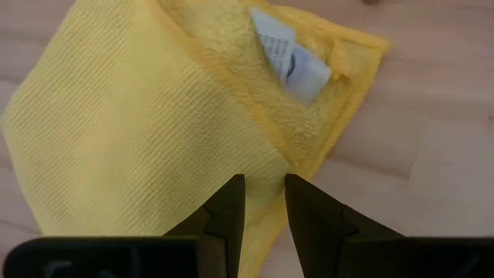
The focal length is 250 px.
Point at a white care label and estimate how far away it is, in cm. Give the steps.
Position in the image: (302, 72)
Opposite edges: (254, 22), (320, 91)
Size in pixels = sqrt((320 - 254)**2 + (91 - 22)**2) = 95 px
Physical size ~ 3.8 cm
Depth = focal length * physical size / size in pixels = 250 * 3.8 / 95 = 10.0 cm
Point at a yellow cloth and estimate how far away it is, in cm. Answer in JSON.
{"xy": [153, 111], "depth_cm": 10.9}
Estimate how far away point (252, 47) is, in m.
0.103
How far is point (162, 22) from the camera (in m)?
0.109
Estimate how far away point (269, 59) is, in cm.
10.1
